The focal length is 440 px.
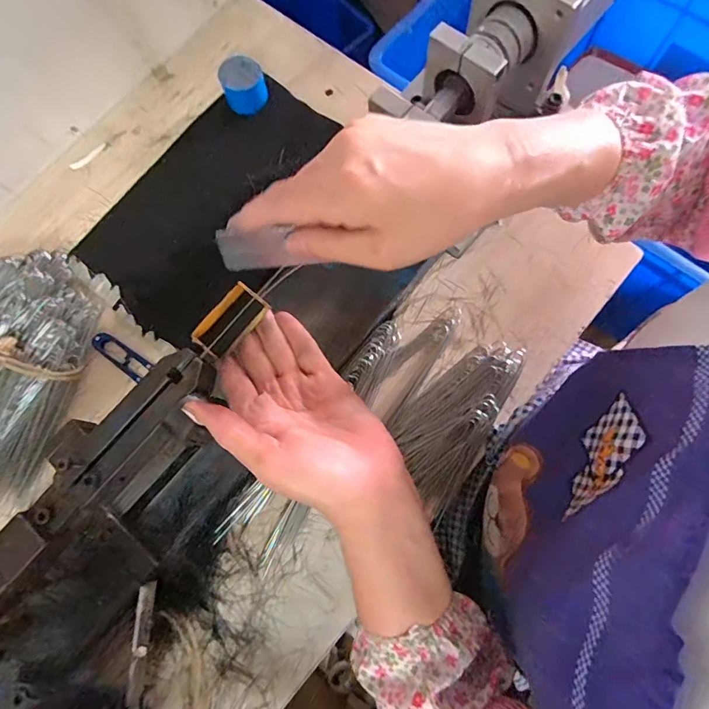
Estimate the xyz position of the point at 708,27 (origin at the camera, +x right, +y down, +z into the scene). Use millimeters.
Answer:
(527, -487, 654)

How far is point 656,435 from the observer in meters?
0.23

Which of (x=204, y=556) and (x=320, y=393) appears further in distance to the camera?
(x=204, y=556)

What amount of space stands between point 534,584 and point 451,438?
0.526 ft

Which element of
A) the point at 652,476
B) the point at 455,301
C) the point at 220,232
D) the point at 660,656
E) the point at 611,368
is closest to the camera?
the point at 660,656

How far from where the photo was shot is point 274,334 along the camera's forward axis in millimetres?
306

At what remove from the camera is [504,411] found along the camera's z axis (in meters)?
0.43

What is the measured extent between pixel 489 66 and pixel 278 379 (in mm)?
268

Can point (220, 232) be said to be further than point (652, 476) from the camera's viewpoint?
Yes

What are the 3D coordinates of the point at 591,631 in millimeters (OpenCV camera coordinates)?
(106, 125, 197)

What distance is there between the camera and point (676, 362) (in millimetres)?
236

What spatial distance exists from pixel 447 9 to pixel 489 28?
389 millimetres

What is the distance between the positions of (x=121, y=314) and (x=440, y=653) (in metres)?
0.43

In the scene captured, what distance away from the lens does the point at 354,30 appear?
1156mm

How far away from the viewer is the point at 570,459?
0.29m

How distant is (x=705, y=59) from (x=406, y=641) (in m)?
0.91

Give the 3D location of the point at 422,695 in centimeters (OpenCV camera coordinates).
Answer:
(3.9, 19.3, 24.8)

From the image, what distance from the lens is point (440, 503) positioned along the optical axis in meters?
0.40

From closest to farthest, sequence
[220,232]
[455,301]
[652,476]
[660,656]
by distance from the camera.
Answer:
[660,656], [652,476], [220,232], [455,301]

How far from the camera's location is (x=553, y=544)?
0.26 meters

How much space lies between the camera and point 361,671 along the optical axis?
27.1 centimetres

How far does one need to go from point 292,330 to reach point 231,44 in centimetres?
46.4
